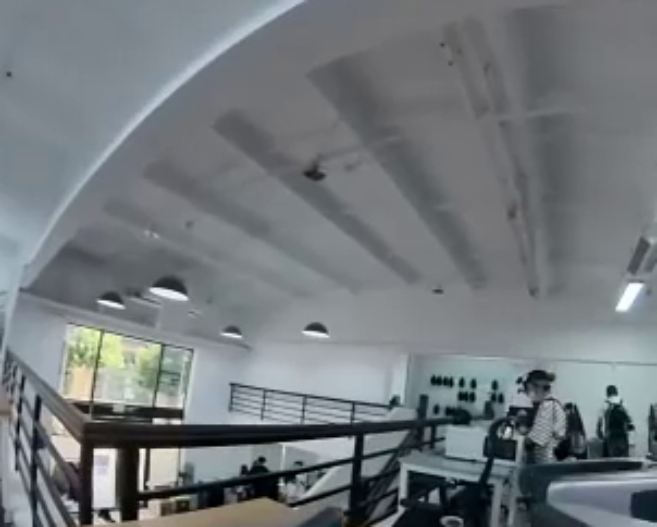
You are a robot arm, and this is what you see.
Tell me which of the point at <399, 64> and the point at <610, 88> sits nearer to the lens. The point at <610, 88>.
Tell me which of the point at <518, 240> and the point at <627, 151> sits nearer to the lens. The point at <627, 151>.
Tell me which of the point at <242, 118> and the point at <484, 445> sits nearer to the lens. The point at <484, 445>.
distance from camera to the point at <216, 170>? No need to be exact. 4.5 m.
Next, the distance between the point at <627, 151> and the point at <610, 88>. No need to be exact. 0.7 m.
